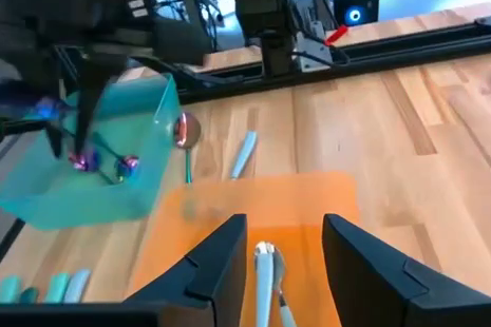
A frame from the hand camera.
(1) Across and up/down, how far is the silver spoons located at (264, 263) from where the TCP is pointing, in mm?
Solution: left: 7 mm / down: 139 mm
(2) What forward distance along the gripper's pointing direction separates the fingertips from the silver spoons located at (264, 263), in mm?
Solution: 183 mm
